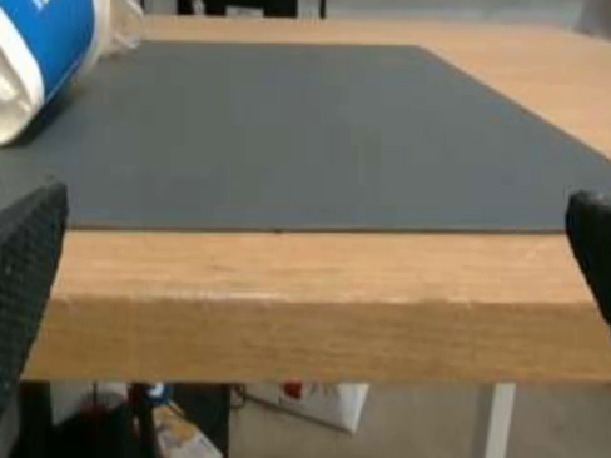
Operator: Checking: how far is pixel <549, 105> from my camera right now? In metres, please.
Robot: 0.384 metres
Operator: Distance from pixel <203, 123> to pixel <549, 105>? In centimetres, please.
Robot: 21.5 centimetres
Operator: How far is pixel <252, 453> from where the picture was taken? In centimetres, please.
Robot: 134.6 centimetres
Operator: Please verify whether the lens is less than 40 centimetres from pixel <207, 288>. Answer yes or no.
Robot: yes
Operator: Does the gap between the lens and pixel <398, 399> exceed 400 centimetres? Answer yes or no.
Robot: no
